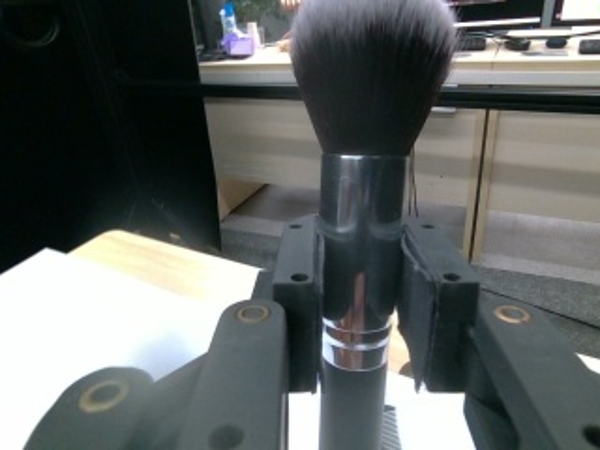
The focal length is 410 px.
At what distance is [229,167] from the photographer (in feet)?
6.035

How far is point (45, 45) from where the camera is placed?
1288mm

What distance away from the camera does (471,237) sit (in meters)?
1.480

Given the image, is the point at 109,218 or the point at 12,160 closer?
the point at 12,160

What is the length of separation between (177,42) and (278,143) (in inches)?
21.42

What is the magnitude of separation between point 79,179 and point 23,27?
47.8cm

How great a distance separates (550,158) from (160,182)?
52.61 inches

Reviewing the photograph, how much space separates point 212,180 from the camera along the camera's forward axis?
4.691ft

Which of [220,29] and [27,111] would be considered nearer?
[27,111]

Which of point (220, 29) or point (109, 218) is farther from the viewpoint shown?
point (220, 29)

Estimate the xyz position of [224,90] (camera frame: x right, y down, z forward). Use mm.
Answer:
(-216, -385, 1180)

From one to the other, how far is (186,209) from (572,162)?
51.62 inches

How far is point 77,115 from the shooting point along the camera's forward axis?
1407 millimetres

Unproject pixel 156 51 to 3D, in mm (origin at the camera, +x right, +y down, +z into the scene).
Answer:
(-445, -542, 1290)

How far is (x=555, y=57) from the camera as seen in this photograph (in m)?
1.100

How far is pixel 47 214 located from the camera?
1366mm

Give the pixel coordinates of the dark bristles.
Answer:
(374, 66)

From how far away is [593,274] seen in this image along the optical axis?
139.6 centimetres
